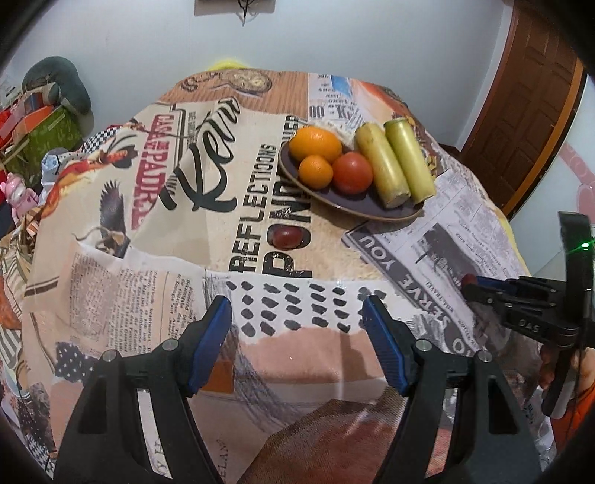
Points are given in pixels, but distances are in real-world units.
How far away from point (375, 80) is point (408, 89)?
1.003 ft

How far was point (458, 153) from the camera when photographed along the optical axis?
1.76m

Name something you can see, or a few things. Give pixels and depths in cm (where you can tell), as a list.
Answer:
- dark oval plate (357, 204)
- wooden door (528, 122)
- printed cloth (149, 223): 17.4 cm
- red tomato (352, 172): 22.8 cm

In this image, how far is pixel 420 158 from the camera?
23.0 centimetres

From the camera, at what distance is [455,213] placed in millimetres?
281

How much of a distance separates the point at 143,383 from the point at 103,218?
20.8 centimetres

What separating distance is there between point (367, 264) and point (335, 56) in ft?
4.49

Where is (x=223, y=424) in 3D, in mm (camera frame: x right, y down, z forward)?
(-46, 114, 101)

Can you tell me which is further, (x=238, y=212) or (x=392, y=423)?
(x=238, y=212)

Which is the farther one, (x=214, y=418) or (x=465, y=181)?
(x=465, y=181)

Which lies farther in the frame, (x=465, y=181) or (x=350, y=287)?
(x=465, y=181)

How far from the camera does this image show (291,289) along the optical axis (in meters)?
0.18

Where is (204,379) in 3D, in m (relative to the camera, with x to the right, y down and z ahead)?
(-0.035, 0.052, 0.068)

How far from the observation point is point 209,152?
0.27 meters

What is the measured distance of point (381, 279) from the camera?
192mm

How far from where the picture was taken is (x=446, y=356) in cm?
6.3

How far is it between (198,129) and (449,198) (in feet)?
1.31

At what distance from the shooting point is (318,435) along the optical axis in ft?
0.34
